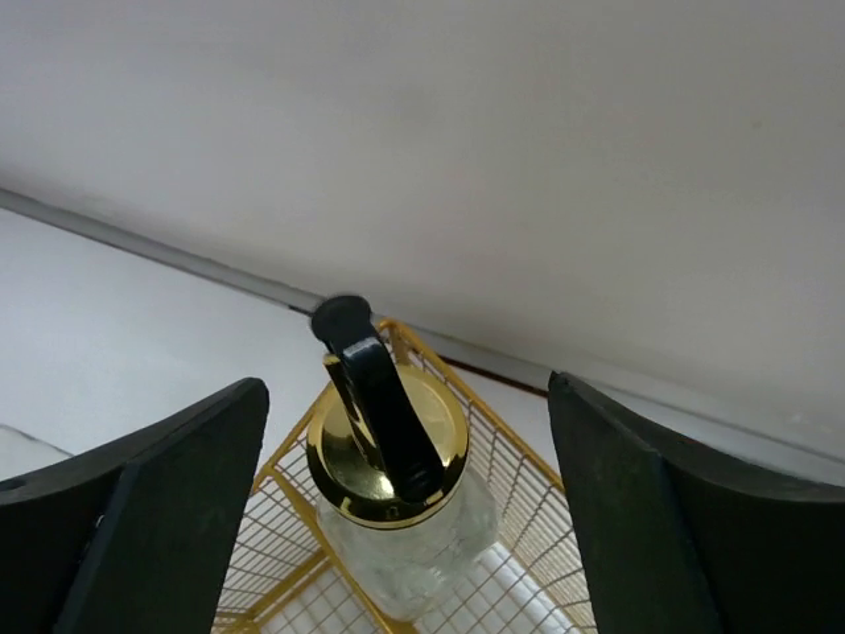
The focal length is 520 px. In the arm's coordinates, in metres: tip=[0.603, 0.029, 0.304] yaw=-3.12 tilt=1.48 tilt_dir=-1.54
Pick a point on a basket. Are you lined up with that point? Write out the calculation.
Basket: at (288, 584)
Spot straight below the gripper: (442, 563)
Error right in the image ≈ -0.099 m
Error up in the image ≈ -0.018 m
Image right, in the arm's axes = (cos(yaw), sin(yaw)) = (cos(-3.12), sin(-3.12)) = (-1.000, -0.022)
Image up, in the arm's axes = (-sin(yaw), cos(yaw)) = (0.022, -1.000)
Move = error right · image right + error up · image up = -0.099 · (-1.000, -0.022) + (-0.018) · (0.022, -1.000) = (0.099, 0.020) m
Target = tip + move = (0.603, 0.029) + (0.099, 0.020) = (0.702, 0.049) m
Length of the move = √(0.099² + 0.020²) = 0.101 m
Lined up (within 0.02 m)? 0.101 ≥ 0.02, so no
